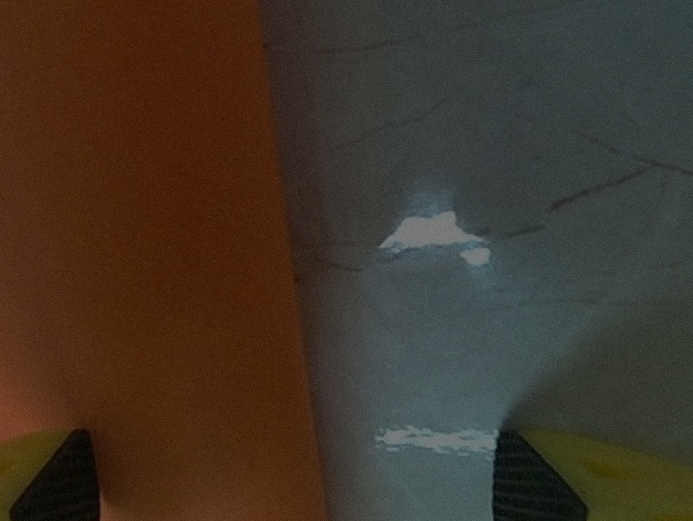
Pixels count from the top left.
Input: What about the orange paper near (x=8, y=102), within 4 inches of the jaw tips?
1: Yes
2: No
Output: 1
